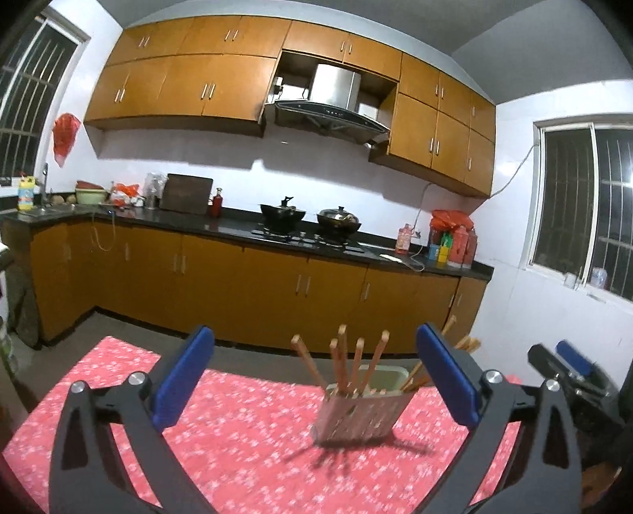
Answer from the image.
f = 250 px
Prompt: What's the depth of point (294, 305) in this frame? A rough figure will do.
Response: 148 centimetres

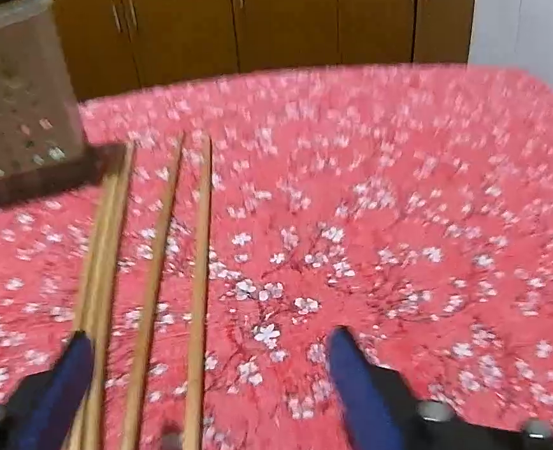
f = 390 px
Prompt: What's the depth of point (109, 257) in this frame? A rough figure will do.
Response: 22 centimetres

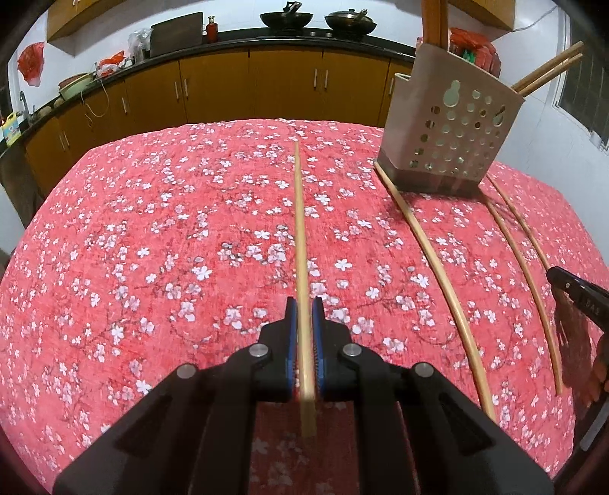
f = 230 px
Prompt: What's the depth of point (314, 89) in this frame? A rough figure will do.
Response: 105 centimetres

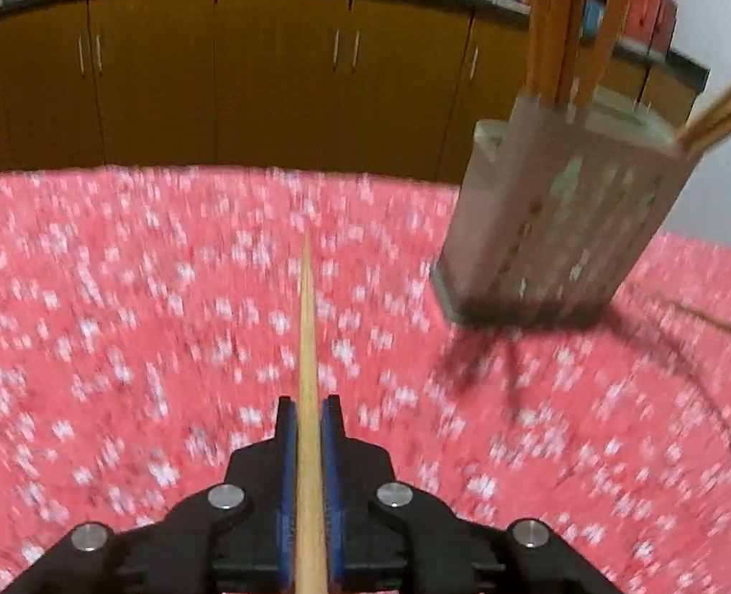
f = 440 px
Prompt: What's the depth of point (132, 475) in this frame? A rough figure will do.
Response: 16 centimetres

